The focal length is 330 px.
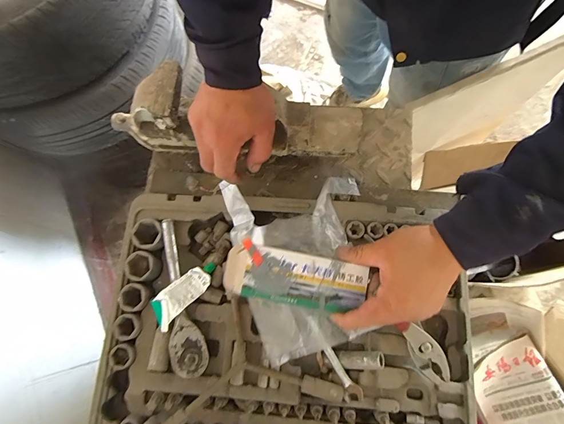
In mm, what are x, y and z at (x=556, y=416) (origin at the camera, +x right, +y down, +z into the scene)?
(629, 467, 758)

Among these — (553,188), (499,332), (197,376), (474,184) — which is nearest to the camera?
(553,188)

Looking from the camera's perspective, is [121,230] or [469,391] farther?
[121,230]

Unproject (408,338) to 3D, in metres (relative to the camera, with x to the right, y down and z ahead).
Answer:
(0.157, 0.157, 0.409)

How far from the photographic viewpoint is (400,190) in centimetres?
50.4

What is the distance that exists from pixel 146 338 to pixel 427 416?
0.37m

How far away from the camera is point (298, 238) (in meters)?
0.43

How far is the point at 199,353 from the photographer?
16.39 inches

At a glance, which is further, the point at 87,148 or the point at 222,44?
the point at 87,148

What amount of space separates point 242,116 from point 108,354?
1.129 ft

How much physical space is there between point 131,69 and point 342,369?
0.75 m

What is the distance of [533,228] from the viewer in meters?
0.32

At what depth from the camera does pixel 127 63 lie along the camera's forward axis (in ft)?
2.44

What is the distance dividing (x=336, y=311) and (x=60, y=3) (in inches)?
26.49

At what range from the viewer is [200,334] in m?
0.42

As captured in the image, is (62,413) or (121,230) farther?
(121,230)

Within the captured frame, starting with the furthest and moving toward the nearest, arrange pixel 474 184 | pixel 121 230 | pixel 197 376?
pixel 121 230 > pixel 197 376 > pixel 474 184

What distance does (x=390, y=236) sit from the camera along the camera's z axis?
367 mm

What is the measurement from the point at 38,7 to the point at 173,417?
66.7 cm

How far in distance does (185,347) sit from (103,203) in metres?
1.05

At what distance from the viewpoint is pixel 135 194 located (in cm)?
132.1

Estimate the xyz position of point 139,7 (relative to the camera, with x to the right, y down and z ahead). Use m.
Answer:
(-0.301, -0.433, 0.700)

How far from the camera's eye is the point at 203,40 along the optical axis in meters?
0.33
